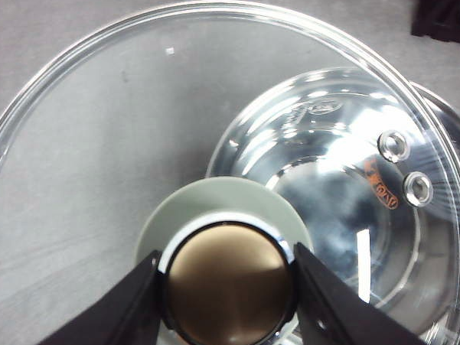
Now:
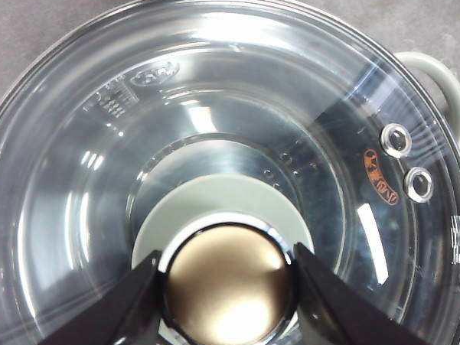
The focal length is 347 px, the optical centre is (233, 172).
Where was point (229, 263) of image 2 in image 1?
moved
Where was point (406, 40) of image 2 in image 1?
out of view
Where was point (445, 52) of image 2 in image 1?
out of view
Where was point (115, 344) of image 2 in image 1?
on the gripper
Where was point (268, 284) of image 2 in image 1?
moved
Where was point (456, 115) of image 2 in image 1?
out of view
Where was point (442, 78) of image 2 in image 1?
out of view
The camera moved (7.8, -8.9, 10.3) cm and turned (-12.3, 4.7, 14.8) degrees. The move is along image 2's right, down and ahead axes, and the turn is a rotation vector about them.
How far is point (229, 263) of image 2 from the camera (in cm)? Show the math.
Match in image 1: it moved, so can't triangulate
Depth by eye ~ 10.8 cm
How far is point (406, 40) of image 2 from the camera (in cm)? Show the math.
Match in image 1: out of view, so can't triangulate
Depth by eye ~ 32.4 cm
